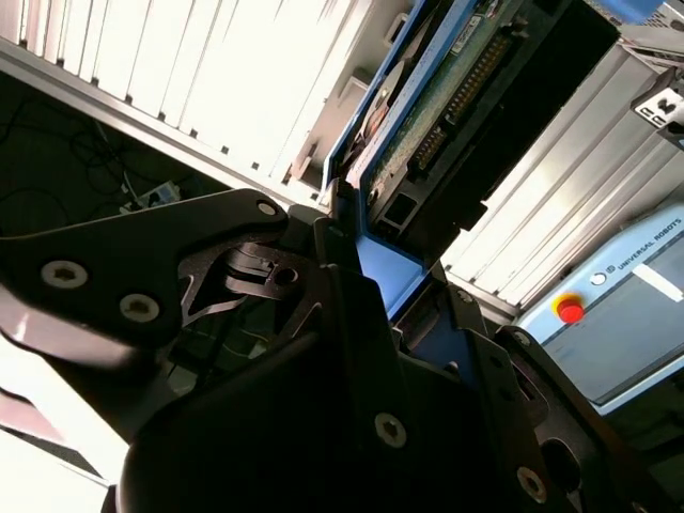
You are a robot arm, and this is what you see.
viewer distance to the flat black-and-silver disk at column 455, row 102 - 12 cm.
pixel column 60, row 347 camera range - 6 cm.
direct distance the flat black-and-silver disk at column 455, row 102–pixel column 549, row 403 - 8 cm.
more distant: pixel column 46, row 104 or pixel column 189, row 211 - Pixel column 46, row 104.
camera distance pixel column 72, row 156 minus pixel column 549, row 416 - 129 cm.
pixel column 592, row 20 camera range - 10 cm.
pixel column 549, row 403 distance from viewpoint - 11 cm.
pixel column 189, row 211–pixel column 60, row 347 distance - 4 cm.
